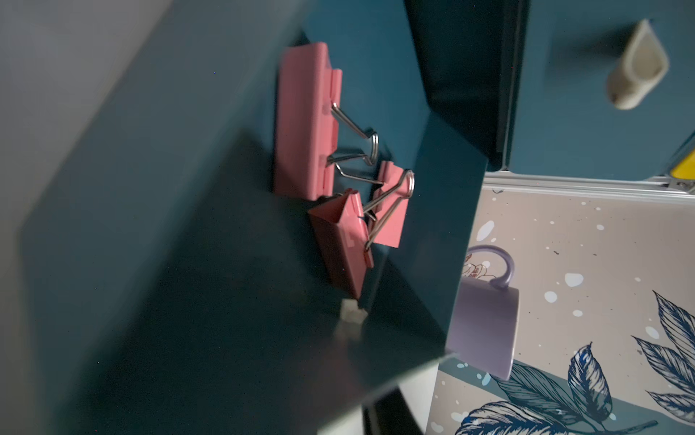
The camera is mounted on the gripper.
the spot at (602, 149) compared to the spot at (334, 223), nearer - the spot at (334, 223)
distant one of the spot at (543, 310), the spot at (378, 68) - the spot at (543, 310)
the spot at (582, 348) depth - 51.5 cm
